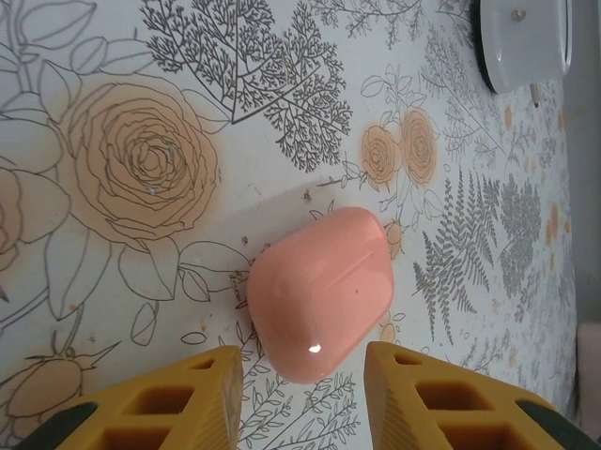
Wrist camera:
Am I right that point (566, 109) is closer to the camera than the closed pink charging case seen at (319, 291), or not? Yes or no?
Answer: No.
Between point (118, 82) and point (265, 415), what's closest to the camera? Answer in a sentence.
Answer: Looking at point (118, 82) and point (265, 415), the camera sits closer to point (118, 82).
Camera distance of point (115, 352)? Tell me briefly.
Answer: Measured from the camera, point (115, 352) is 3 inches away.
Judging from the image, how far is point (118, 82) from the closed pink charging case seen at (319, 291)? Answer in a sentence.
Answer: The segment joining point (118, 82) and the closed pink charging case seen at (319, 291) has a length of 3 inches.
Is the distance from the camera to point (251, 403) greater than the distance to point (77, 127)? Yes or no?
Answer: Yes.
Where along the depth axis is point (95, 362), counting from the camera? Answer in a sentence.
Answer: From where the picture was taken, point (95, 362) is about 3 inches away.
